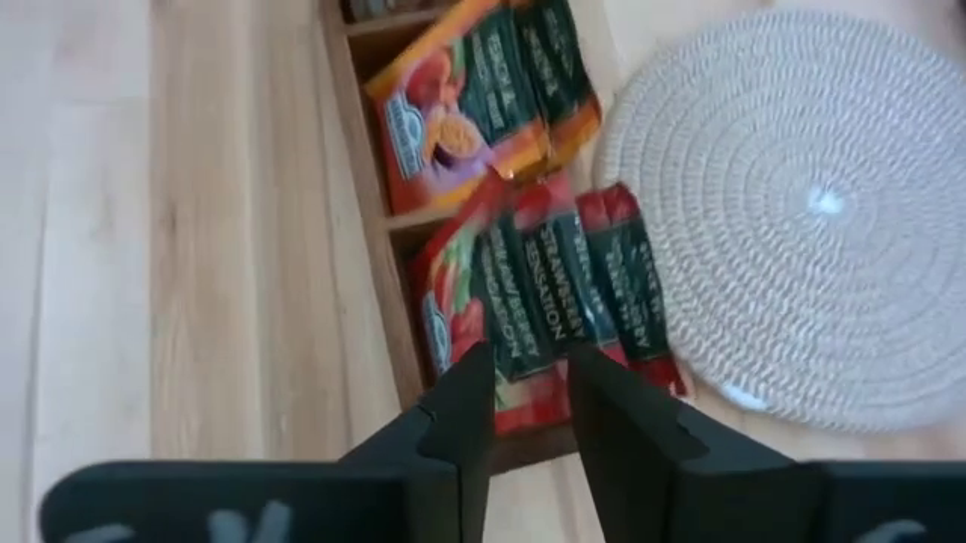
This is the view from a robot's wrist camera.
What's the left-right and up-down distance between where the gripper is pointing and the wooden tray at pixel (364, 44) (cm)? left: 5.5 cm; up: 7.3 cm
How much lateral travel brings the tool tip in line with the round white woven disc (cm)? right: 12.4 cm
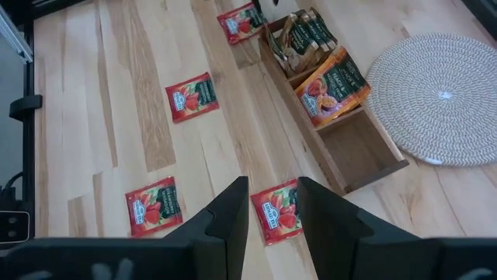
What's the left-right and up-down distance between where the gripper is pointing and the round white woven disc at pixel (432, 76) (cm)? right: 24.2 cm; up: 1.9 cm
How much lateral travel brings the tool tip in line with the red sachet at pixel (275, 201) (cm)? right: 2.3 cm
